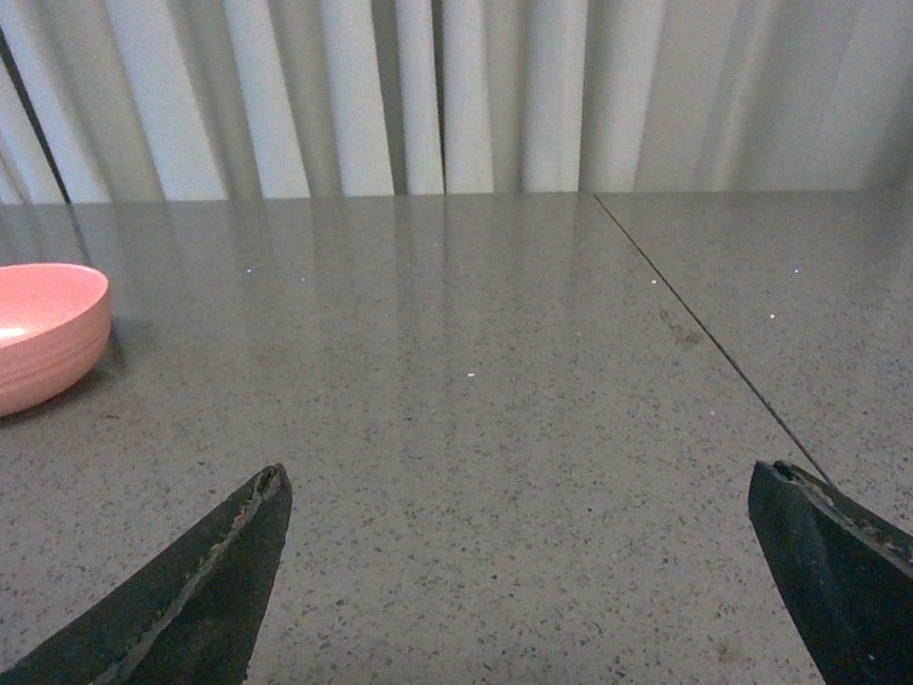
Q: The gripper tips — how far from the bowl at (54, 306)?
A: 398 millimetres from the fingertips.
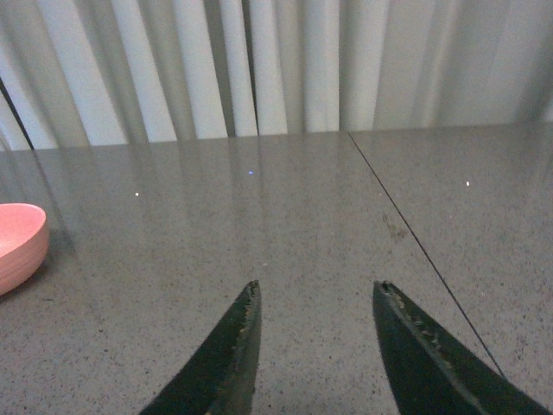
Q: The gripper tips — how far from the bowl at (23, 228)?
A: 403 millimetres from the fingertips.
